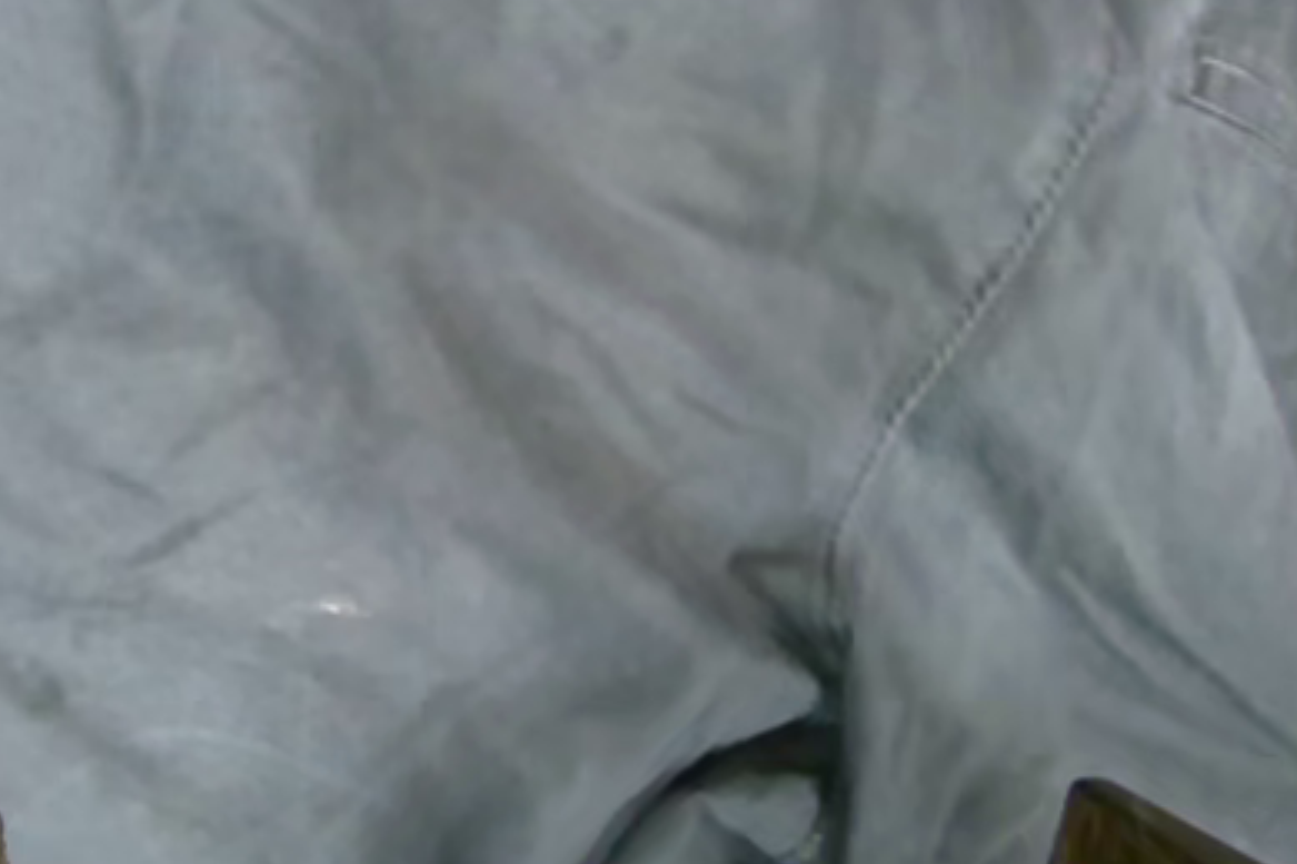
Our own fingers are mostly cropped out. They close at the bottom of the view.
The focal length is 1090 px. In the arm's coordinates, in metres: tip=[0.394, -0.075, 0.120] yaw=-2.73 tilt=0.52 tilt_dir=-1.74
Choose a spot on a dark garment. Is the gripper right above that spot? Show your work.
Dark garment: pixel (351, 341)
Spot straight below the gripper: (337, 594)
Offset right in the picture ≈ 0.002 m
Offset up in the picture ≈ 0.052 m
Picture right, in the arm's axes = (cos(yaw), sin(yaw)) = (cos(-2.73), sin(-2.73)) = (-0.916, -0.400)
Picture up, in the arm's axes = (-sin(yaw), cos(yaw)) = (0.400, -0.916)
Move = offset right × picture right + offset up × picture up = 0.002 × (-0.916, -0.400) + 0.052 × (0.400, -0.916) = (0.019, -0.048) m
Goal = tip + move = (0.394, -0.075) + (0.019, -0.048) = (0.413, -0.123) m
Length of the move = √(0.019² + (-0.048)²) = 0.052 m
Lined up (within 0.02 m)? 0.052 ≥ 0.02, so no
